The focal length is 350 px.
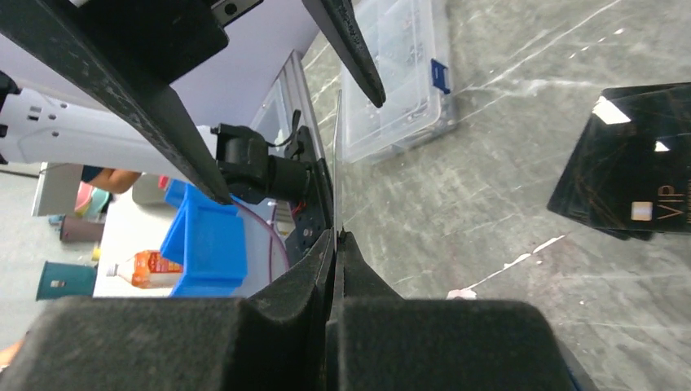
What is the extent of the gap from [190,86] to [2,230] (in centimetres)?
279.0

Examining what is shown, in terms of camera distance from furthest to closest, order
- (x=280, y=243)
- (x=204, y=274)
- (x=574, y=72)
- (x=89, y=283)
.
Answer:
(x=89, y=283) → (x=204, y=274) → (x=280, y=243) → (x=574, y=72)

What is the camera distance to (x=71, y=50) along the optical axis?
0.11 m

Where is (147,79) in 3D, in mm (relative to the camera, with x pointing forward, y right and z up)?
(144, -84, 47)

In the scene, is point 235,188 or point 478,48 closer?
point 478,48

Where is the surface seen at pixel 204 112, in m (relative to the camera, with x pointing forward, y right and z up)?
(0.747, -0.312, 0.172)

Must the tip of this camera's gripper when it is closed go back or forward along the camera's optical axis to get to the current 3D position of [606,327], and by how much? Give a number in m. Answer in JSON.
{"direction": "forward", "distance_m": 0.065}

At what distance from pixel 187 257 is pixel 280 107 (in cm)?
31.7

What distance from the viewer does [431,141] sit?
35.9cm

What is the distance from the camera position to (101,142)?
371 mm

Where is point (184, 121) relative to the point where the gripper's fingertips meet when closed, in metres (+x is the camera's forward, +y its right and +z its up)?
(0.005, -0.068, 0.050)

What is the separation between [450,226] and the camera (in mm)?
321

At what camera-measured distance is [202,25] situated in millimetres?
162

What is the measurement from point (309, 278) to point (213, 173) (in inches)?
3.13

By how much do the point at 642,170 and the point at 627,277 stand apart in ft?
0.21

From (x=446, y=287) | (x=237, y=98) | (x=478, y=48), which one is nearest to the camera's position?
(x=446, y=287)

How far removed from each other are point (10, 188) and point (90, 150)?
3179 mm

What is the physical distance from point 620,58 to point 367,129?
0.22 m

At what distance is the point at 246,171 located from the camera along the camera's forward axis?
43.4cm

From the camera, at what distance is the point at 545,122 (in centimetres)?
26.9

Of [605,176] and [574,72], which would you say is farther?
[574,72]

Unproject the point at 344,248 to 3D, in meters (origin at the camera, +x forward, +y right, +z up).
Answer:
(0.120, -0.003, -0.018)

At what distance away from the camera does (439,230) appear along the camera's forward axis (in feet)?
1.08

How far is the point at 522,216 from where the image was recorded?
269 mm

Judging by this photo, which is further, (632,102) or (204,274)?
(204,274)

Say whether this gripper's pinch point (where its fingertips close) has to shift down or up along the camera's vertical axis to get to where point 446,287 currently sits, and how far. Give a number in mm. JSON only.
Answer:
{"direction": "down", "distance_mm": 64}

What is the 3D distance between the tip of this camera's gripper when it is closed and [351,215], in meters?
0.29
